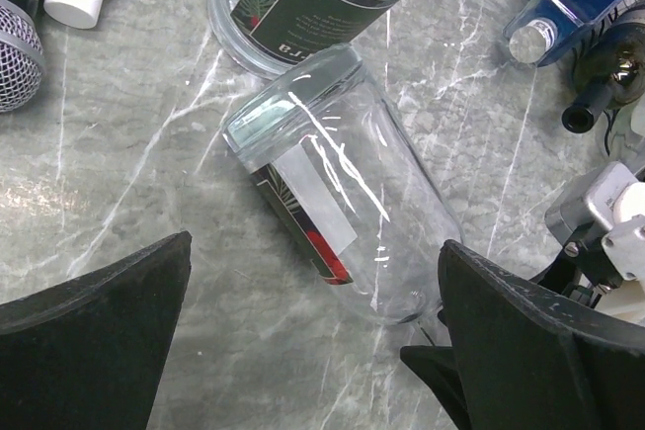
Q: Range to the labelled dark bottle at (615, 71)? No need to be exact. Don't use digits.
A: forty-four centimetres
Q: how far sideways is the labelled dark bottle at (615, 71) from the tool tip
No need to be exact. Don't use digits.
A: thirty centimetres to the right
